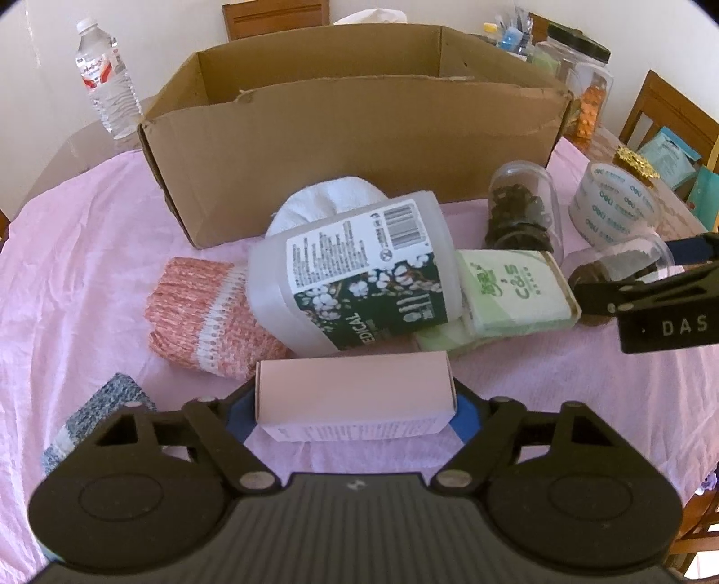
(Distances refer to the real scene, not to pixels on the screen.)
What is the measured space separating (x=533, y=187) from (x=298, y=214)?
0.150 metres

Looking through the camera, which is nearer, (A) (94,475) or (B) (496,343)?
(A) (94,475)

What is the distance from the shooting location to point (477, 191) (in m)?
0.227

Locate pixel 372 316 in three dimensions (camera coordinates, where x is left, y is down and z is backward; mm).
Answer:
(-6, 5, -125)

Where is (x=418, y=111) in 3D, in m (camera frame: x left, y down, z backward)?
(-0.034, -0.106, -0.161)

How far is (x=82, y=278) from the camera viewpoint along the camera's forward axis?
0.652 ft

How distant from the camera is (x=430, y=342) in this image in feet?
0.469

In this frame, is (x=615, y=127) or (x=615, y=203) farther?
(x=615, y=127)

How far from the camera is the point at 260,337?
139mm

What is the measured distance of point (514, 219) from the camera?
17.2cm

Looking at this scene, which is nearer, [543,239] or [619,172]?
[543,239]

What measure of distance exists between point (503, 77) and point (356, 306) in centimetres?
26.1

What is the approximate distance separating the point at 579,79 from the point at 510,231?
31.6 centimetres

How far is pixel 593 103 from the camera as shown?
0.956 ft

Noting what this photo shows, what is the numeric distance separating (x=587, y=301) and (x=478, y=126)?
0.121m

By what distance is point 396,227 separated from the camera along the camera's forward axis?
0.372 ft

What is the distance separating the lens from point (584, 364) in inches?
6.14

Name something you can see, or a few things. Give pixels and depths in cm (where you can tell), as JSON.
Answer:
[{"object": "green tissue pack", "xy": [512, 288], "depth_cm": 14.0}, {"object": "grey knit cloth", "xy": [101, 411]}, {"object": "dark flowery label", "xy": [360, 274], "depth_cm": 11.2}, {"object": "pink box", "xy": [355, 398], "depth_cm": 11.1}, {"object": "pink cloth", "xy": [68, 252]}]
